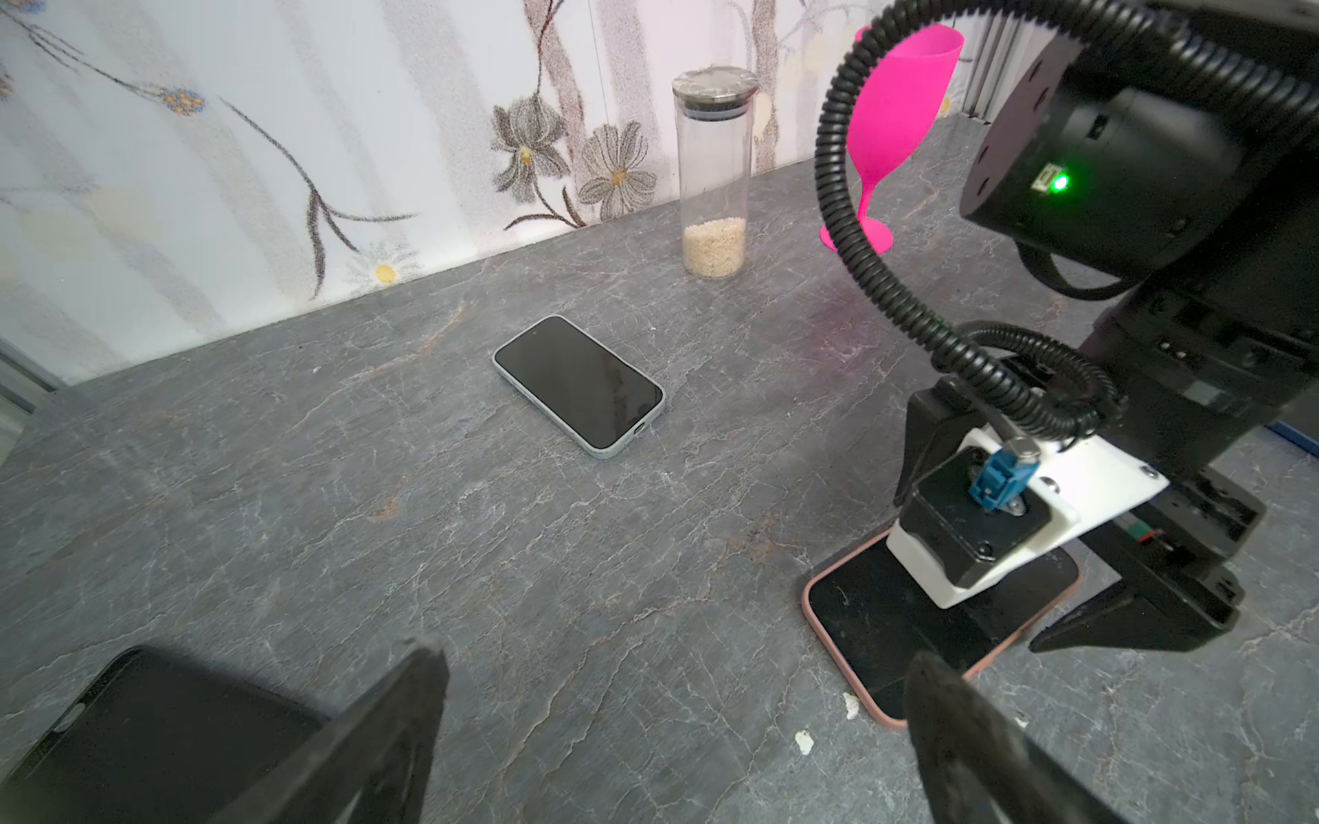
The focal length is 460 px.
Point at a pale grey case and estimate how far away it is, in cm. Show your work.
Pixel: (579, 385)
Edge pixels: (546, 417), (608, 349)
Size in pixels = sqrt((608 - 546)^2 + (417 - 349)^2) = 92 px
Real size: about 7.5 cm
Depth = focal length * real size / size in pixels = 460 * 7.5 / 92 = 37.5 cm
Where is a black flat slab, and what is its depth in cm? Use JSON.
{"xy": [143, 728], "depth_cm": 24.0}
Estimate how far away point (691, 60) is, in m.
0.529
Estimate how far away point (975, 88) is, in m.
0.718
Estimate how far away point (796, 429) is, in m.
0.340
